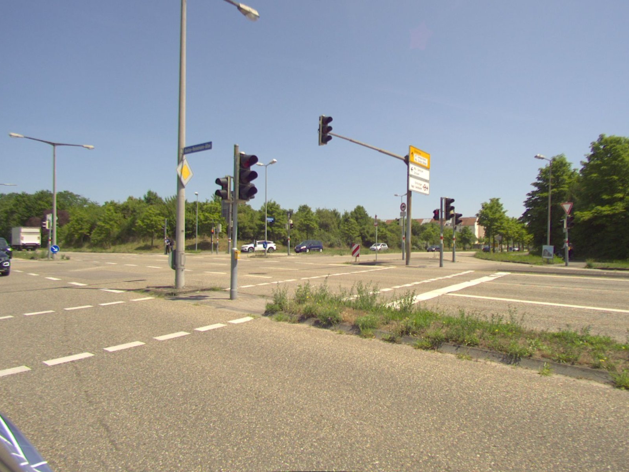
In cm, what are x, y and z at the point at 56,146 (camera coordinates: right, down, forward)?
(-2000, -673, 3057)

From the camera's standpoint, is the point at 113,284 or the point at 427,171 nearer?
the point at 113,284

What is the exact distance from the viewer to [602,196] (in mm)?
30350

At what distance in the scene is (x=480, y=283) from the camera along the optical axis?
13.1 meters

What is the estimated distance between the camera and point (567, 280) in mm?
13496

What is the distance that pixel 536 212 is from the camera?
3994 centimetres

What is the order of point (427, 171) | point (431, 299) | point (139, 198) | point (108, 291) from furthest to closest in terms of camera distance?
point (139, 198) > point (427, 171) > point (108, 291) > point (431, 299)

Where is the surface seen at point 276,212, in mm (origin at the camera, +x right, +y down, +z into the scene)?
(-6073, -3593, 63322)

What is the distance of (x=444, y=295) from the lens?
10127 millimetres

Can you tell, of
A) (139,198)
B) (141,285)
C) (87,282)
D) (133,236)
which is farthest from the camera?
(139,198)

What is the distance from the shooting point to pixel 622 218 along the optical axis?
28556 millimetres

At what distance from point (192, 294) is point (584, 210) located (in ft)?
104

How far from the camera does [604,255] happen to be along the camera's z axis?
31327mm

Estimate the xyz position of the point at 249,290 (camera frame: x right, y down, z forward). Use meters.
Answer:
(-1.92, 1.57, 11.63)

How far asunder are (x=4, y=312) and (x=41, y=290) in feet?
12.8

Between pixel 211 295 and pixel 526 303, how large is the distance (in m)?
7.78

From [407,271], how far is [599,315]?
10315 millimetres

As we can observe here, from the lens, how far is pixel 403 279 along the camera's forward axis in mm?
14260

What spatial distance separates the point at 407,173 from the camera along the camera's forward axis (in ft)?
70.1

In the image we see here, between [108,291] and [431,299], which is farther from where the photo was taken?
[108,291]

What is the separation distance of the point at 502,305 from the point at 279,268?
13.7 meters

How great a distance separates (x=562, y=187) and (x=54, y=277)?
145 feet

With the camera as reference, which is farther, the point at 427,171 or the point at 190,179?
the point at 427,171
